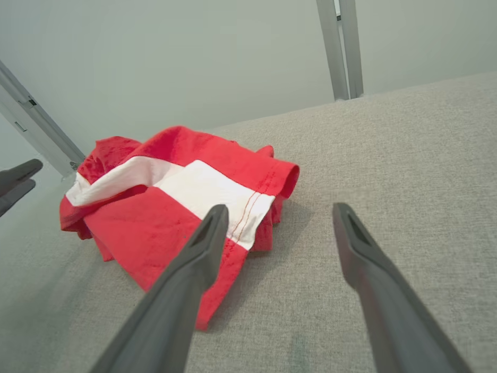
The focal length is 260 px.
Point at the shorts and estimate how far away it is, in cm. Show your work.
Location: (165, 212)
Edges: (127, 272), (225, 139)
Size in the image = √((225 - 127)² + (272 - 139)²) = 165 px
True size ≈ 12.9 cm
Depth = focal length · true size / size in the image = 260 · 12.9 / 165 = 20.3 cm
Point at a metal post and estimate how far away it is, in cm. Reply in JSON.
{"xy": [335, 48], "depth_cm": 59.8}
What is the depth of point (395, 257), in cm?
17.6
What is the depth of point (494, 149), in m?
0.218
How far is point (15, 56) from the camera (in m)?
0.762
